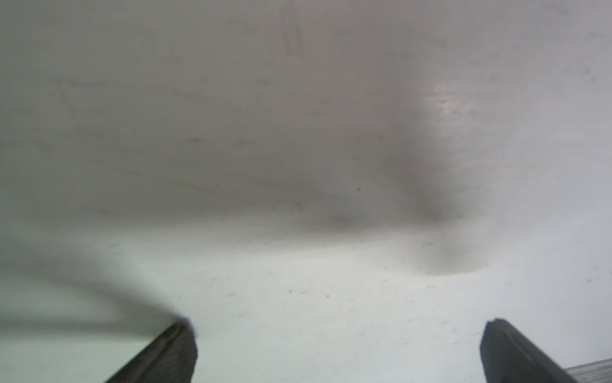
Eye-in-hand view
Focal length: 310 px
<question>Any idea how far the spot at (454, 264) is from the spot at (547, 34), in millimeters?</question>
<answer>71 mm</answer>
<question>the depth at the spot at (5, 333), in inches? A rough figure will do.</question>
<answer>4 in</answer>
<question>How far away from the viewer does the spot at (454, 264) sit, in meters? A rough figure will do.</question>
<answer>0.10 m</answer>
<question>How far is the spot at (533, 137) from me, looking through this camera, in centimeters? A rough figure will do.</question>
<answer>7 cm</answer>
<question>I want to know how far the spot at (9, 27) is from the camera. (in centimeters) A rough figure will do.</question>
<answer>5 cm</answer>
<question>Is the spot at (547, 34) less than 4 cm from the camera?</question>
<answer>no</answer>
